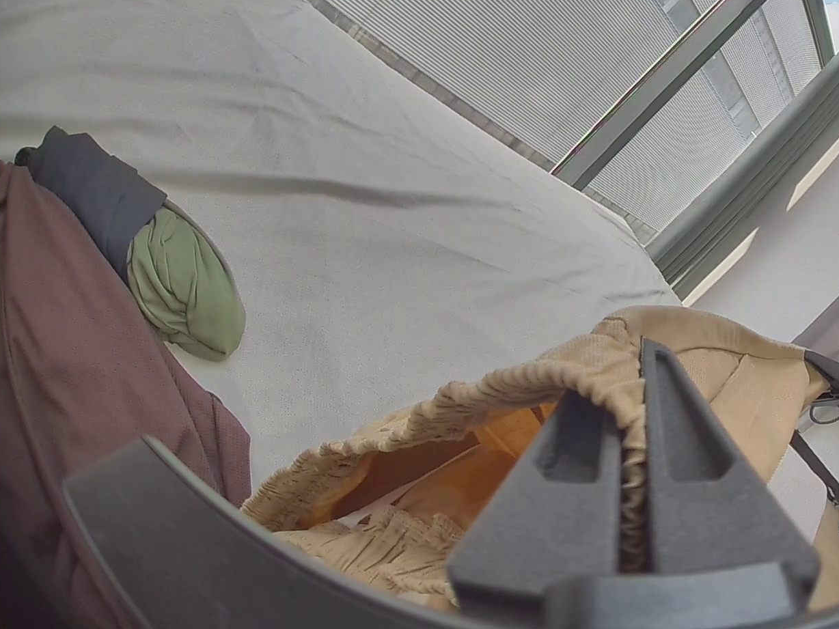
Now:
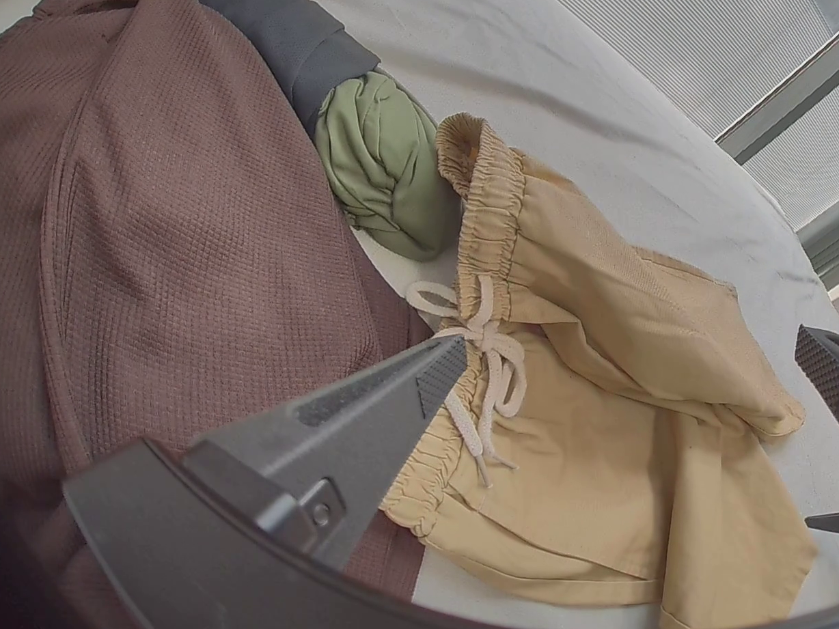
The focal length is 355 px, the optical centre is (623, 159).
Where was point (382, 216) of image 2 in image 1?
[184, 333]
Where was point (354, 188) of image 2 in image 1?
[160, 315]
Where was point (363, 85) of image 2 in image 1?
[152, 229]
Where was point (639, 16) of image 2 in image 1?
[461, 58]
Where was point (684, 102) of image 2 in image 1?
[518, 136]
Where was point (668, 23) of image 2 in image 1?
[491, 62]
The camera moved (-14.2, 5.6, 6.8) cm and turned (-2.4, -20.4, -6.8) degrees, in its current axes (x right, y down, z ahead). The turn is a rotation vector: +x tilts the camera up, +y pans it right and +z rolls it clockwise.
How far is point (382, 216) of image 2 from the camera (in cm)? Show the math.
Same point in image 1: (184, 333)
Lens distortion: too large to triangulate
Depth ≈ 18.9 cm
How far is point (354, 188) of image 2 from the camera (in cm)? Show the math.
Same point in image 1: (160, 315)
Lens distortion: too large to triangulate
Depth ≈ 17.7 cm
